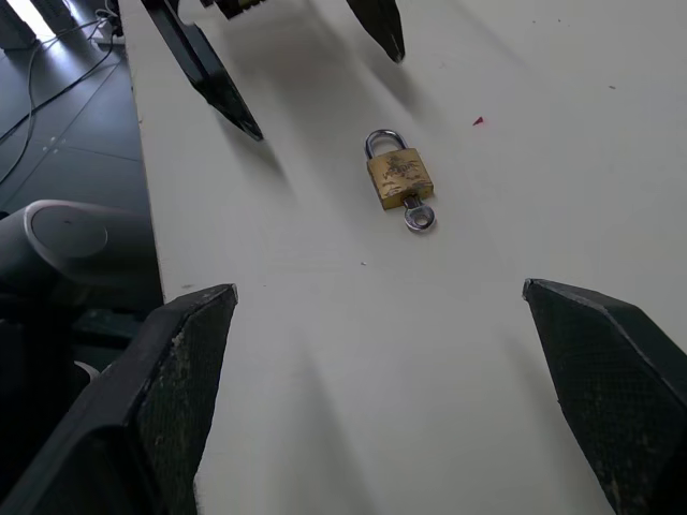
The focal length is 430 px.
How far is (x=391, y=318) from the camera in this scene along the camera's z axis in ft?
0.535

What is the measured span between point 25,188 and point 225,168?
1105 mm

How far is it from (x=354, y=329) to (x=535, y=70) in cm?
16.8

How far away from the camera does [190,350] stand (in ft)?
0.241

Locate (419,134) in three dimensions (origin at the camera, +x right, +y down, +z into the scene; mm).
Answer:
(39, -60, 205)

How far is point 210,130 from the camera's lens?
0.218 metres

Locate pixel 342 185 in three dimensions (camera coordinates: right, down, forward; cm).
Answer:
(0.2, -3.3, 19.5)

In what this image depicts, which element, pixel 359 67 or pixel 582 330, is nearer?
pixel 582 330

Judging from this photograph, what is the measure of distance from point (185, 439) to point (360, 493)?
0.286ft

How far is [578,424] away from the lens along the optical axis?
8.0cm

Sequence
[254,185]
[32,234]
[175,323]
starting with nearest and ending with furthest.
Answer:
[175,323] → [254,185] → [32,234]

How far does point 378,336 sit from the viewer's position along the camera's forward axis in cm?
16.0

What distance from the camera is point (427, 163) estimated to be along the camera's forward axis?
197 millimetres

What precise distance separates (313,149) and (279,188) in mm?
27

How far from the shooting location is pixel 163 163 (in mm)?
210

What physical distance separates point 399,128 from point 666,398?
0.172 metres

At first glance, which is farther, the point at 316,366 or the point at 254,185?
the point at 254,185

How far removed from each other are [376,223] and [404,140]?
0.049 m

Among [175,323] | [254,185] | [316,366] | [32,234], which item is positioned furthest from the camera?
[32,234]

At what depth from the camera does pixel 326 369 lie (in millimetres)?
156

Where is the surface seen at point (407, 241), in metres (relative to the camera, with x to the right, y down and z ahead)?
(0.029, -0.006, 0.179)

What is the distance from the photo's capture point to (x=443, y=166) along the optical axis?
0.195 m

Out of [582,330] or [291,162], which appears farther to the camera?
[291,162]
